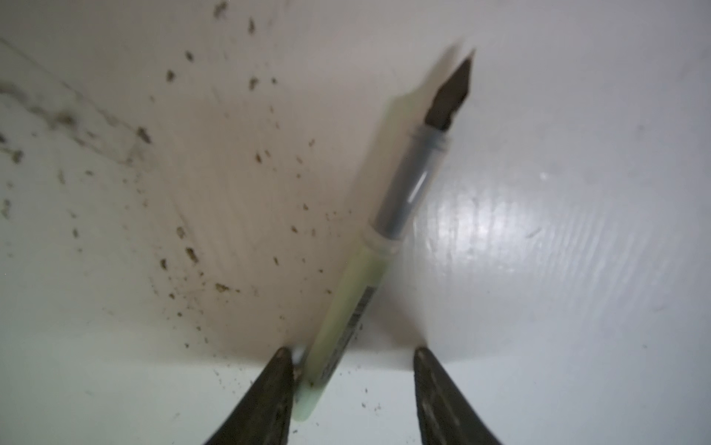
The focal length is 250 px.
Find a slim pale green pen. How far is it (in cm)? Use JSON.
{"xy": [381, 240], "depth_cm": 7.1}
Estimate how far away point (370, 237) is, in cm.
7.1
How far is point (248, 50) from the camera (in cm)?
5.4
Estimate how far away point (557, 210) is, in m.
0.067
